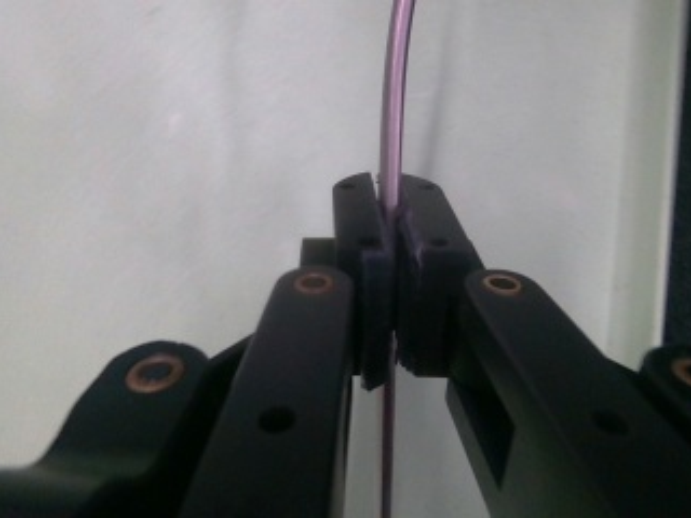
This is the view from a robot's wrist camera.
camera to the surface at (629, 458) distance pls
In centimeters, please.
4.9
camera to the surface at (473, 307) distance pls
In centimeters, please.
7.5
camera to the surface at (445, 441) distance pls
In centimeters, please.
14.6
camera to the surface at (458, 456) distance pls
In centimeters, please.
14.6
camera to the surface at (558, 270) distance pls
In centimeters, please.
15.6
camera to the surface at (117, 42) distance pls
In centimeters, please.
15.4
